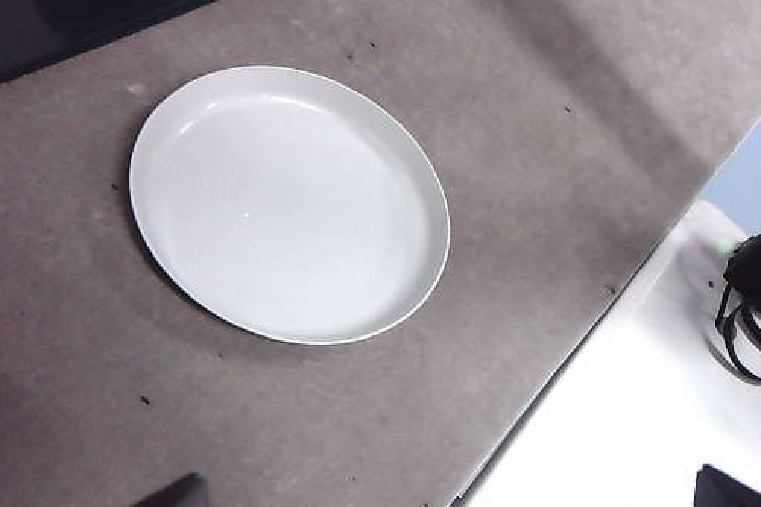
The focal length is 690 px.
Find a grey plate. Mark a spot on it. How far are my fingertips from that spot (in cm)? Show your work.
Where the fingertips would meet: pixel (459, 488), depth ≈ 12.3 cm
Grey plate: pixel (287, 202), depth ≈ 41.7 cm
Forward = object depth - fingertip depth = 41.7 - 12.3 = 29.4 cm
Right of the fingertips ≈ -10.1 cm
Down from the fingertips ≈ -10.2 cm
Distance = √(forward² + right² + down²) = √(29.4² + (-10.1)² + (-10.2)²) = 32.7 cm
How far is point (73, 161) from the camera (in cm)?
37.5
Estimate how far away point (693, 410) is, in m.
0.502
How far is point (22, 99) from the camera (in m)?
0.376
